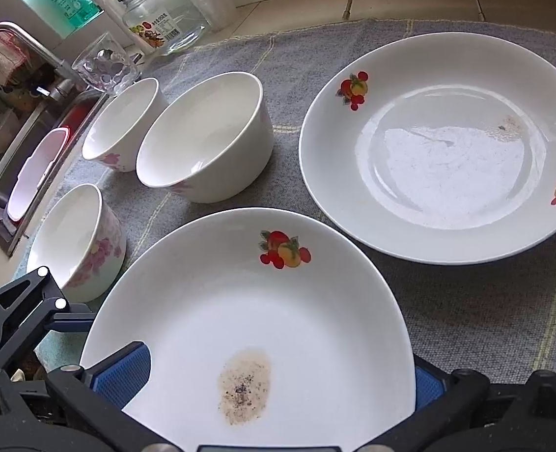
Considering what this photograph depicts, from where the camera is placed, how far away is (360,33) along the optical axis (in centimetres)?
30.8

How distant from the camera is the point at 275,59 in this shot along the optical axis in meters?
0.354

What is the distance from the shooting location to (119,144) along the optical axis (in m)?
0.308

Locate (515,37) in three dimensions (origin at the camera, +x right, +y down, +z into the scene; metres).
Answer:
(0.198, -0.165, 0.229)

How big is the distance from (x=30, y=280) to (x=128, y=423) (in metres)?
0.182

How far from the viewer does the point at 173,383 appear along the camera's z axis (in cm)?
16.4

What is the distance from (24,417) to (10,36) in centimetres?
83.3

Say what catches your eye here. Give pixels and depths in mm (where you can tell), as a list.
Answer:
- sink (11,168): 892 mm
- brown stain (244,389)

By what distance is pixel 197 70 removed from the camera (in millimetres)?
422

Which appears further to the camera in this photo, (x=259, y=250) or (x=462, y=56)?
(x=462, y=56)

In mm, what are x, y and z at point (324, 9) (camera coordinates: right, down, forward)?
(55, -259, 377)

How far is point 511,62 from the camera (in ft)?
0.618

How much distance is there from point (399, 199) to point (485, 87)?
4.25 inches

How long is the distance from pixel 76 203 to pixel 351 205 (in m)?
0.255

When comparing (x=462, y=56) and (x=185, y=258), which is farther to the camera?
(x=462, y=56)

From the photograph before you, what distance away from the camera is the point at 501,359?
139mm

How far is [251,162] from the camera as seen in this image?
9.62 inches
